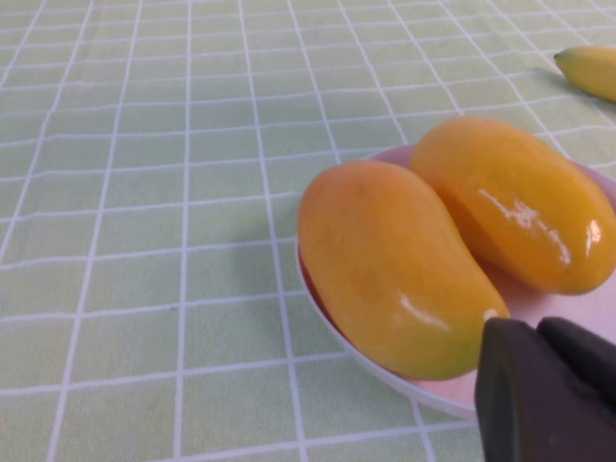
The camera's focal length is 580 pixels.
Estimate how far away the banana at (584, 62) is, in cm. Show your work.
True size ≈ 3.3 cm
Endpoints: (584, 46), (584, 91)
Apparent size = 91 - 46 = 45 px
Depth = focal length × true size / apparent size = 580 × 3.3 / 45 = 42.5 cm
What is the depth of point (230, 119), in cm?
40.9
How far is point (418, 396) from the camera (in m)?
0.227
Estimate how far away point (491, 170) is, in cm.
25.5
